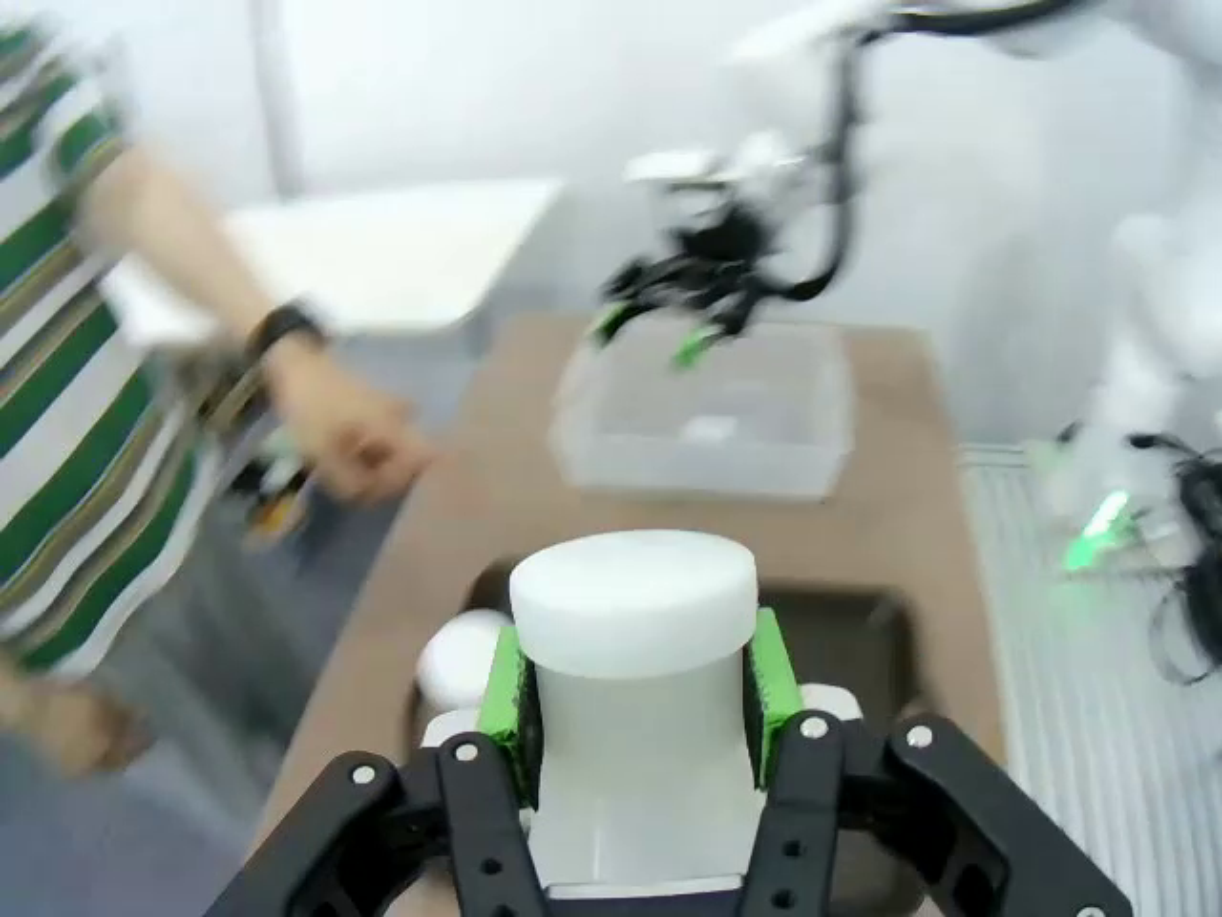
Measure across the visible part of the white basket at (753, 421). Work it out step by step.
Actual span ≈ 29.8 cm
Opposite edges: (556, 398), (851, 413)
Span in the image = √((851 − 556)² + (413 − 398)²) = 295 px
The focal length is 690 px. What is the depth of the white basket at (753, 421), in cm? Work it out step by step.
Depth = focal length × actual span ÷ span in the image = 690 × 29.8 ÷ 295 = 69.7 cm
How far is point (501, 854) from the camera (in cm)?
7.9
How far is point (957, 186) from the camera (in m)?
1.21
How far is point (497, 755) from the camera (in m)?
0.10
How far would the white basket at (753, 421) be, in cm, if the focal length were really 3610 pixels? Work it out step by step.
Depth = focal length × actual span ÷ span in the image = 3610 × 29.8 ÷ 295 = 364.7 cm
